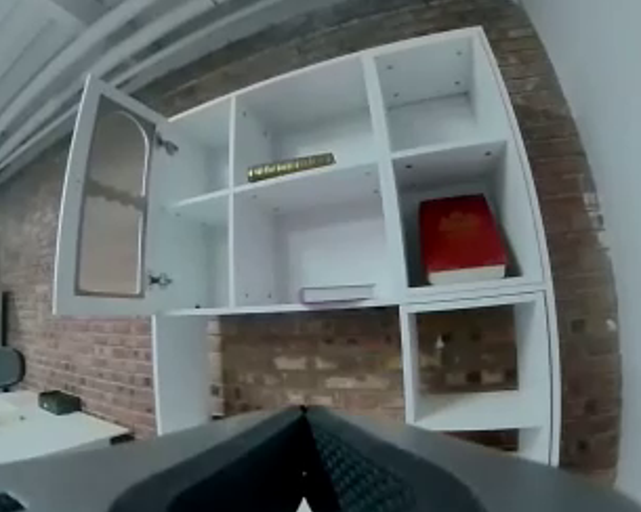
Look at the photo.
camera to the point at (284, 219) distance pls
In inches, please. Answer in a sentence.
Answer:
In this image, the depth of the point at (284, 219) is roughly 40.6 inches.
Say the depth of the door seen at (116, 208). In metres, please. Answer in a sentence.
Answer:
Measured from the camera, the door seen at (116, 208) is 0.770 metres away.
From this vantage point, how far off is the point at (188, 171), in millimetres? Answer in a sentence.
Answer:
The estimated depth of the point at (188, 171) from the camera is 1057 millimetres.
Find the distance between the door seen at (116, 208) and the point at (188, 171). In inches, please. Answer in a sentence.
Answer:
A straight line from the door seen at (116, 208) to the point at (188, 171) would be 13.6 inches long.
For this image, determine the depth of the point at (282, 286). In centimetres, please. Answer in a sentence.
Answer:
The estimated depth of the point at (282, 286) from the camera is 100.1 centimetres.
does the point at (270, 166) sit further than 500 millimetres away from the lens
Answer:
yes
